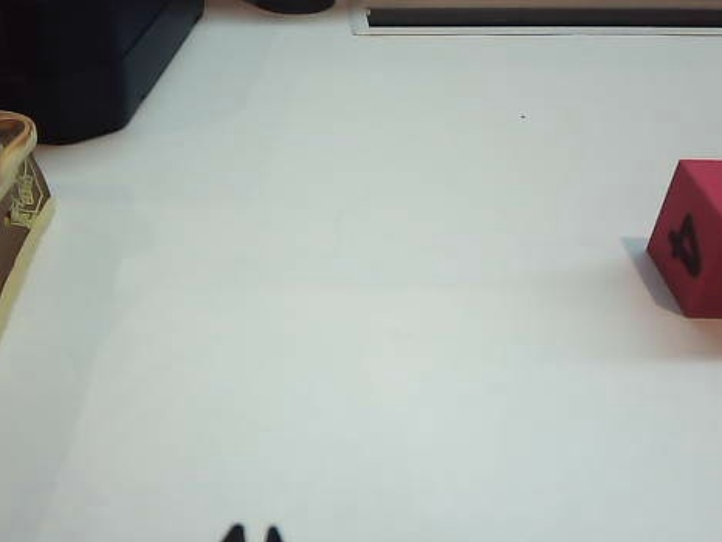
whether the point at column 366, row 90 is farther from the viewer than the point at column 378, row 41
=> no
The point at column 366, row 90 from the point at column 378, row 41, distance? Answer in cm. Digits only.
=> 9.8
Distance, the point at column 527, row 288 to the point at column 406, row 236? Answer in cm. Digits only.
=> 6.6
If I'm looking through this camera, how far away is the point at column 527, row 288? Answer in cm. Digits only.
=> 32.5
I'd like the distance from the camera to the point at column 287, row 16. Answer in cm. Digits only.
=> 60.8
Using depth, how far is the point at column 118, row 78 from the point at column 287, row 16? Answer in cm. Digits only.
=> 23.6
